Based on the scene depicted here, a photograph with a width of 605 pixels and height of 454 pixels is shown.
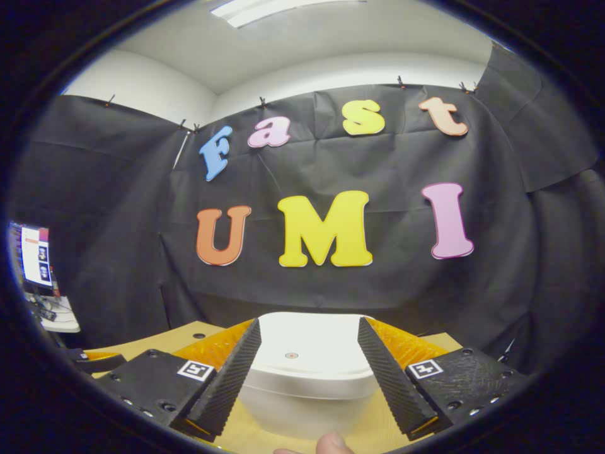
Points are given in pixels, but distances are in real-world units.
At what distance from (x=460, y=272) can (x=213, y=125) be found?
1531 mm

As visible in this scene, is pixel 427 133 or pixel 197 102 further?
pixel 197 102

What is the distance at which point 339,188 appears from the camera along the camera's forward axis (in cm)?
72.0

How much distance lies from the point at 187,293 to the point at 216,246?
0.345 meters

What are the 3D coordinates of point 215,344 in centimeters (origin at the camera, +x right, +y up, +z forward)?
(-5.6, -8.3, 9.8)

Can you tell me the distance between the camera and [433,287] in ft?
1.801

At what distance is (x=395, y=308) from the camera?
0.584 m

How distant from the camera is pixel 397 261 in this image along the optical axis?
0.604 meters

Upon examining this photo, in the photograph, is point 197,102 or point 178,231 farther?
point 197,102

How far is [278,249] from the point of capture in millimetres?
753

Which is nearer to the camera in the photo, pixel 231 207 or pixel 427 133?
pixel 427 133

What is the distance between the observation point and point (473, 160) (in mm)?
522

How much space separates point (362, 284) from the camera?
2.095ft

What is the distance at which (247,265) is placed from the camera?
776mm

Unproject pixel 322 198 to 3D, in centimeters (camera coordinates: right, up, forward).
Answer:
(7.2, 11.7, 73.1)

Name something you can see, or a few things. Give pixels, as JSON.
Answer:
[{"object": "bin", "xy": [307, 384]}, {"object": "lid", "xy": [307, 346]}]

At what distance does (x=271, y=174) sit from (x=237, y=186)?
177 mm

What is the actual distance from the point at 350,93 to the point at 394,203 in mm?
693
